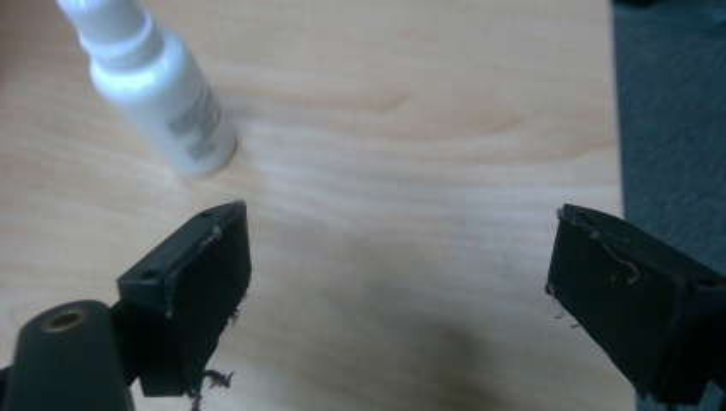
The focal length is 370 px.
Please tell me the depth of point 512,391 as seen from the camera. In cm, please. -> 12.0 cm, roughly.
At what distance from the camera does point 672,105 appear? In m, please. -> Estimated at 0.887 m.
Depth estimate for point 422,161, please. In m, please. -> 0.157 m or so.
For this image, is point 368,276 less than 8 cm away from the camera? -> No.
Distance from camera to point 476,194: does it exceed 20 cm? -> No.
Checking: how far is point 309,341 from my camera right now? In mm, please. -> Depth: 127 mm.
